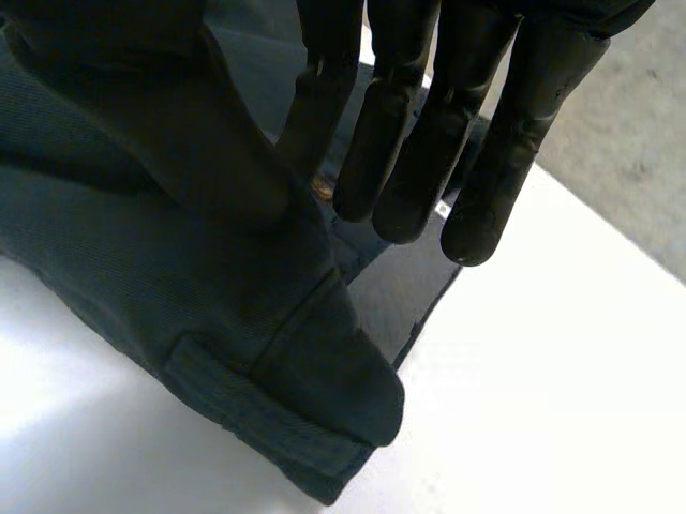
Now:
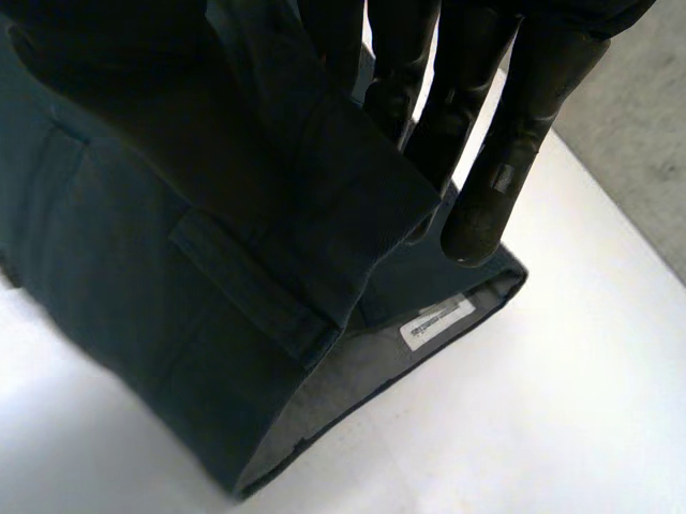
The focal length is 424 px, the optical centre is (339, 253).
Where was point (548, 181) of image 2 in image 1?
[534, 192]
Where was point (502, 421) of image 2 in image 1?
[591, 438]
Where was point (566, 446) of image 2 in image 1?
[663, 459]
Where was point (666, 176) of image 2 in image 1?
[638, 176]
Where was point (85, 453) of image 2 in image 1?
out of view
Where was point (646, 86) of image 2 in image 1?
[601, 96]
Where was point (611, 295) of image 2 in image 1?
[629, 292]
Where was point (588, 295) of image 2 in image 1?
[611, 294]
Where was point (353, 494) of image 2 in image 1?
out of view
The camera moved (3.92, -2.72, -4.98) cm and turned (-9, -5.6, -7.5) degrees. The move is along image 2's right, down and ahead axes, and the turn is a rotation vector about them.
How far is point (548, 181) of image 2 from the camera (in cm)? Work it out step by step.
In image 1: (534, 192)
Lens distortion: small
With the camera's turn undone = (534, 192) rotated by (9, 5.6, 7.5) degrees = (606, 148)
Shift in x = 606 − 548 = 58 px
Pixels from centre = 606 − 339 = 267 px
Depth = (focal length × move right − pixels from centre × move ahead) ÷ shift = (424 × 3.92 − 267 × (-4.98)) ÷ 58 = (1662.08 − (-1329.66)) ÷ 58 = 2991.74 ÷ 58 = 51.6 cm
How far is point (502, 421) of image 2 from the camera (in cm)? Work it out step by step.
In image 1: (591, 438)
Lens distortion: small
With the camera's turn undone = (591, 438) rotated by (9, 5.6, 7.5) degrees = (610, 405)
Shift in x = 610 − 502 = 108 px
Pixels from centre = 610 − 339 = 271 px
Depth = (focal length × move right − pixels from centre × move ahead) ÷ shift = (424 × 3.92 − 271 × (-4.98)) ÷ 108 = (1662.08 − (-1349.58)) ÷ 108 = 3011.66 ÷ 108 = 27.9 cm
